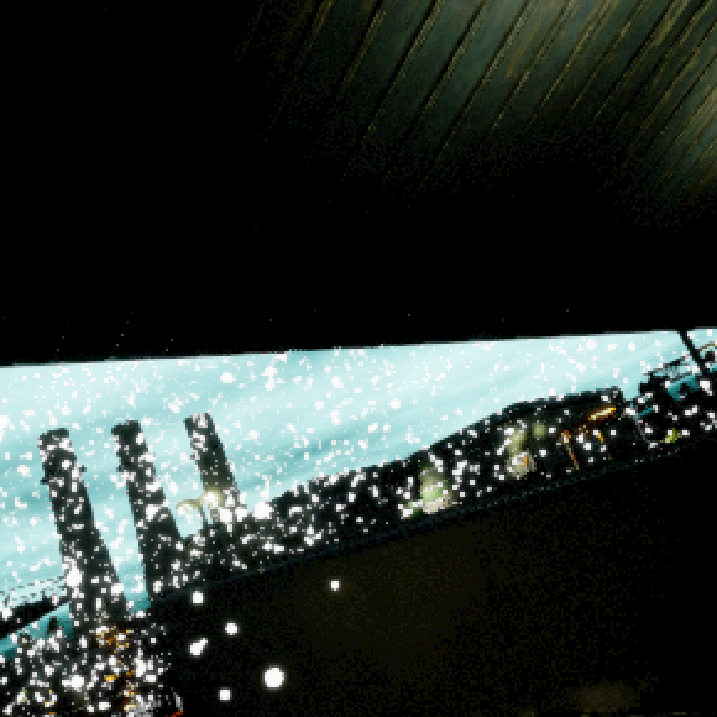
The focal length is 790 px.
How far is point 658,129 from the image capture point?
346 inches

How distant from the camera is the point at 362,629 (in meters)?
12.0

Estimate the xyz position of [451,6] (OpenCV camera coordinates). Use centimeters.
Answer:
(61, -244, 553)

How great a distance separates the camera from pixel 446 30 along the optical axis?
5.67 m

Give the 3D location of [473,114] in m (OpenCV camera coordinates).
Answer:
(0.89, -1.98, 6.54)

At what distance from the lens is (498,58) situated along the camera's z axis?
20.5ft

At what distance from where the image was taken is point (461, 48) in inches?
232

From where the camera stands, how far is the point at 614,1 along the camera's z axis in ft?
22.0

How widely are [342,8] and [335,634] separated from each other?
9.80m

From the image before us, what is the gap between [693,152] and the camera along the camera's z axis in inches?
383

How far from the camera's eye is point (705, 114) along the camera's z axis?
30.3ft

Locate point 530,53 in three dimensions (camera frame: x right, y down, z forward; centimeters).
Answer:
(133, -244, 646)

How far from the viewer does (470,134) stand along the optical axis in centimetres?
671
